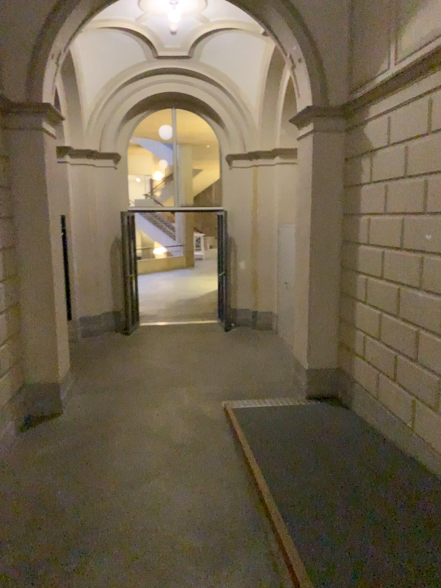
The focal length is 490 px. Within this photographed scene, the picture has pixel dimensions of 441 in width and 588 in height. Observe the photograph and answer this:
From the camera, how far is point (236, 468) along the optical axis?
4.00 meters

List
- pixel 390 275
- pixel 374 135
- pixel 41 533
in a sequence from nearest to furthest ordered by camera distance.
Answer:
pixel 41 533
pixel 390 275
pixel 374 135

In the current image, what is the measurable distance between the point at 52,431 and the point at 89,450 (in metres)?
0.54

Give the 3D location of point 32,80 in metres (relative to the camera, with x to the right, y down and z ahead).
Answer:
(-1.75, -1.94, 4.58)

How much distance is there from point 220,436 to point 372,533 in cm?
199

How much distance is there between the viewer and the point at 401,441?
12.9ft

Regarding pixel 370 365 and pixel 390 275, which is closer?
pixel 390 275

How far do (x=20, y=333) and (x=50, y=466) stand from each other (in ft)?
4.61

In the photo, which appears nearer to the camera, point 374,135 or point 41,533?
point 41,533

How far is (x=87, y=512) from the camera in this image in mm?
3408

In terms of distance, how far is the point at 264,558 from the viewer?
294cm

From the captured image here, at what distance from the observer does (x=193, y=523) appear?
3279 mm

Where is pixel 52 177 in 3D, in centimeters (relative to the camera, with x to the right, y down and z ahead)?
(-168, -112, 495)

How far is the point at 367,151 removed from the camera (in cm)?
455

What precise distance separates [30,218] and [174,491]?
291cm

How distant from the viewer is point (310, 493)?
128 inches

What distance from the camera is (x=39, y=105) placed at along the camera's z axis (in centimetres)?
466

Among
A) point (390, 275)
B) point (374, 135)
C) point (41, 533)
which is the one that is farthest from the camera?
point (374, 135)

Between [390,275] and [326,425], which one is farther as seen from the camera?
[326,425]

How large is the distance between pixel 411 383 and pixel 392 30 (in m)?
2.83

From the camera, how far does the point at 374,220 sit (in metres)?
4.42

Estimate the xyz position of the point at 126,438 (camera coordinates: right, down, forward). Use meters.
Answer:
(-0.86, 1.39, 4.50)

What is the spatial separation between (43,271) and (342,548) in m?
3.68
